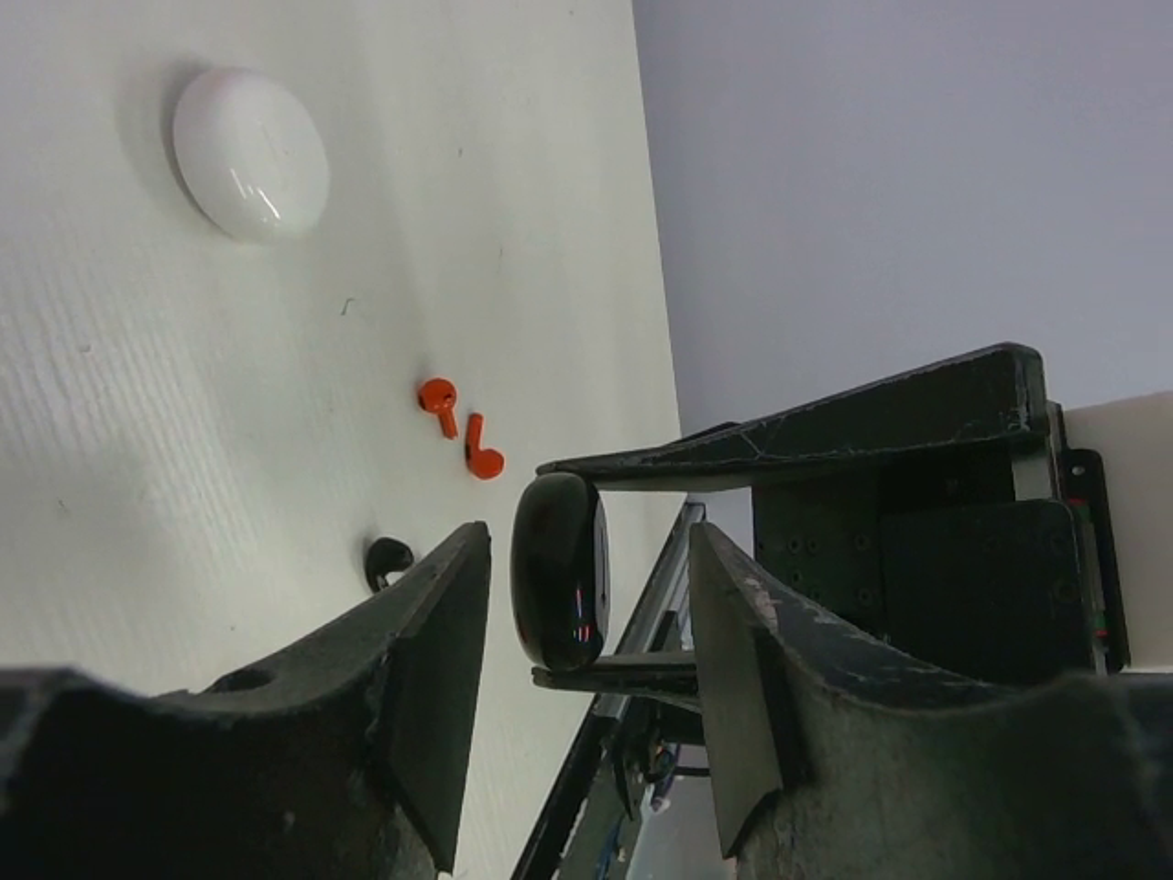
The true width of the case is two centimetres.
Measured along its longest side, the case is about five centimetres.
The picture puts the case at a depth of sixteen centimetres.
